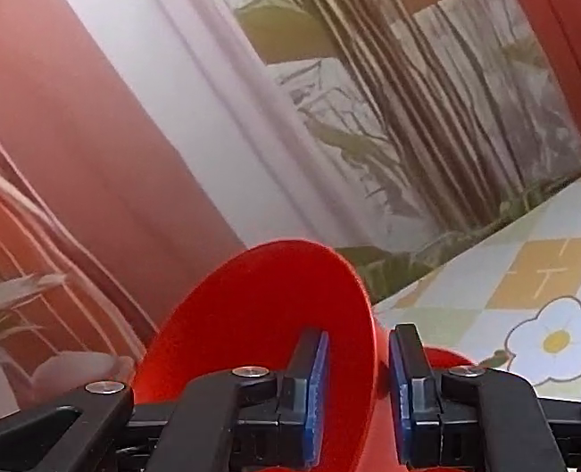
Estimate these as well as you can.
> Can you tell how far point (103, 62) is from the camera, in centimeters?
46.6
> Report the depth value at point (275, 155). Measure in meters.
0.516
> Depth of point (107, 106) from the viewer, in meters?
0.481
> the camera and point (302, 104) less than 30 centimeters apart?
no
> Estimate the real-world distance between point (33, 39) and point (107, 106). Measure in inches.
3.0
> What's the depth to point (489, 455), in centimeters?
7.3
